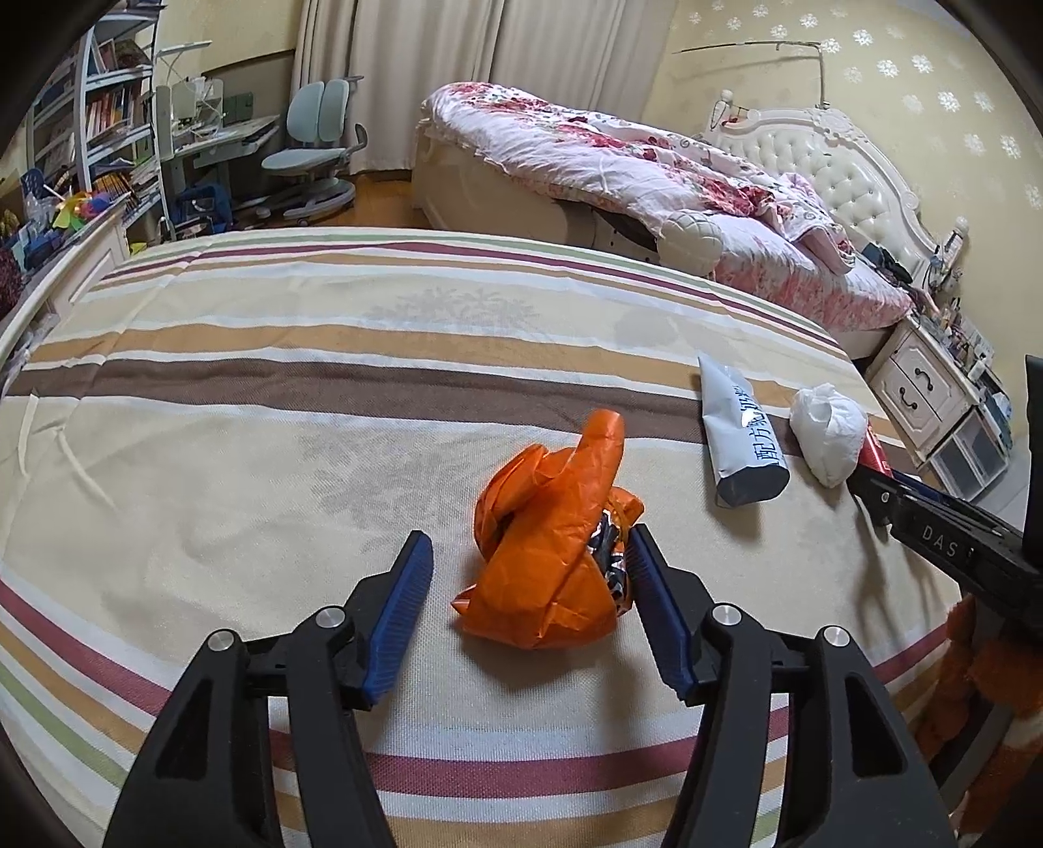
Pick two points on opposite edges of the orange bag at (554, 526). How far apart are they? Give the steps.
Physical size ≈ 4.3 cm
Opposite edges: (476, 508), (625, 543)
Apparent size = √((625 - 476)² + (543 - 508)²) = 153 px
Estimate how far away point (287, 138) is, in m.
1.491
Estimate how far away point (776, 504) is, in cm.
16.0
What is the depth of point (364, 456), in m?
0.139
